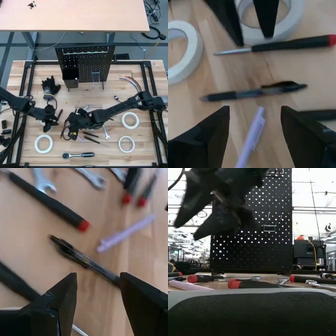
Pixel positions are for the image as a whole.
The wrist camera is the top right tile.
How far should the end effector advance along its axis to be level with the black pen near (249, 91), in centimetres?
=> Looks like 8.6 cm.
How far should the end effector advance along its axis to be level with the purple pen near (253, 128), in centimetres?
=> Looks like 5.5 cm.
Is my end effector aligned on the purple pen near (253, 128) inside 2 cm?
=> nope
